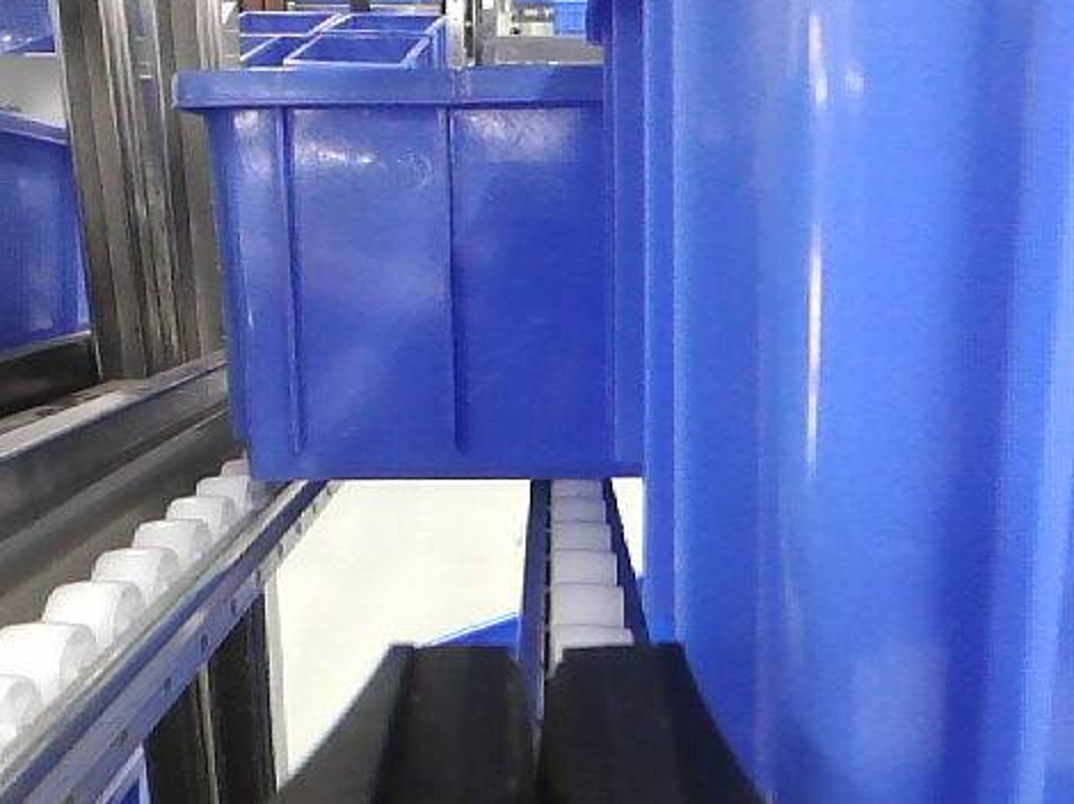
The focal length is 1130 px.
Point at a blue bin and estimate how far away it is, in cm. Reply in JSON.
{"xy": [419, 268], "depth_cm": 50.7}
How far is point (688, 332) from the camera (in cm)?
15.0
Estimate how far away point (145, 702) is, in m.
0.392
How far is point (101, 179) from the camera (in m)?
0.668
